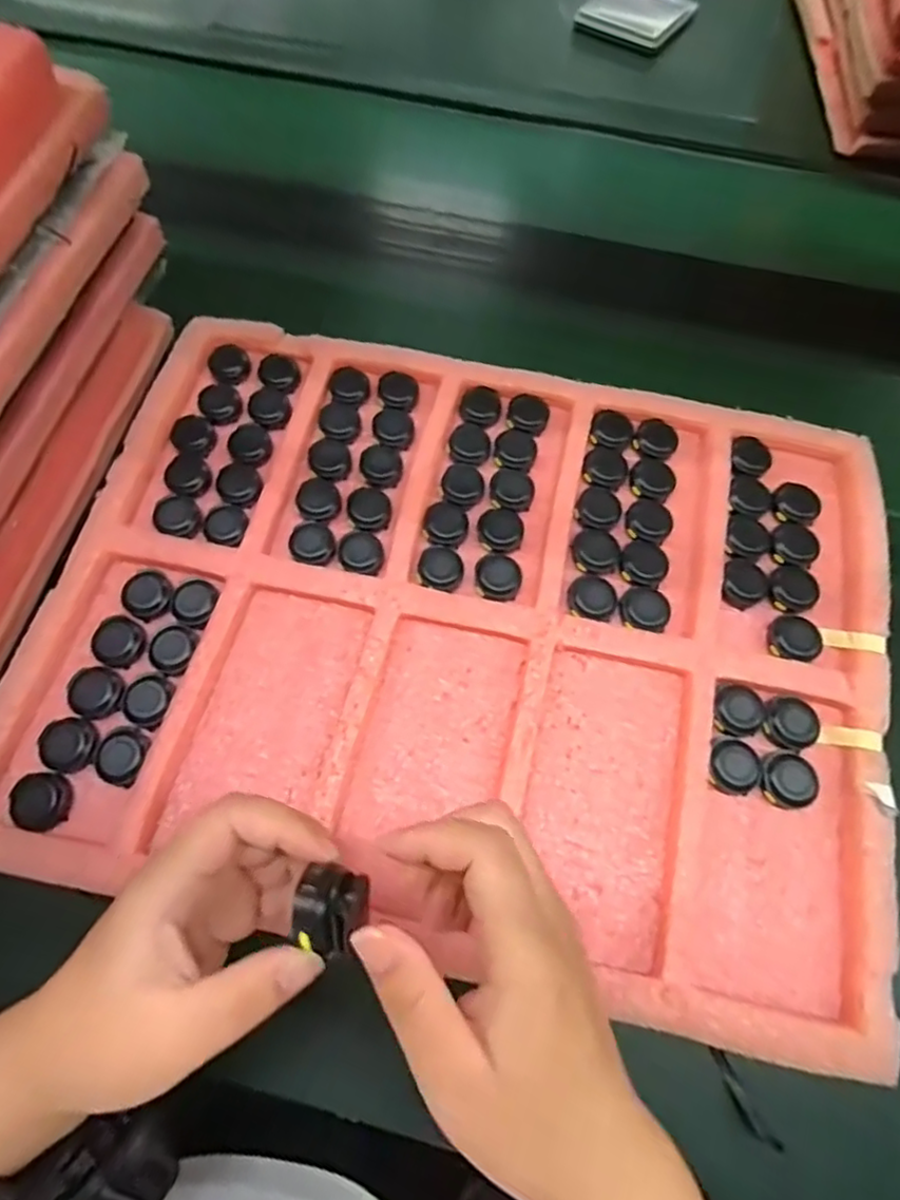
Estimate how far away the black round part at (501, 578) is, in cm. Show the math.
Edge pixels: (498, 554), (498, 601)
True span ≈ 3.0 cm
Span in pixels = 601 − 554 = 47 px
Focal length ≈ 660 px
Depth = focal length × true span ÷ span in pixels = 660 × 3.0 ÷ 47 = 42.1 cm
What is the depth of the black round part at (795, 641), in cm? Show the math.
Edge pixels: (767, 638), (822, 638)
True span ≈ 3.4 cm
Span in pixels = 822 − 767 = 55 px
Depth = focal length × true span ÷ span in pixels = 660 × 3.4 ÷ 55 = 40.8 cm
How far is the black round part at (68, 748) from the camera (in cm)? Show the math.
Edge pixels: (38, 740), (99, 740)
True span ≈ 3.5 cm
Span in pixels = 99 − 38 = 61 px
Depth = focal length × true span ÷ span in pixels = 660 × 3.5 ÷ 61 = 37.9 cm
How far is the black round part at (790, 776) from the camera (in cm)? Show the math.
Edge pixels: (760, 781), (819, 781)
True span ≈ 3.3 cm
Span in pixels = 819 − 760 = 59 px
Depth = focal length × true span ÷ span in pixels = 660 × 3.3 ÷ 59 = 36.9 cm
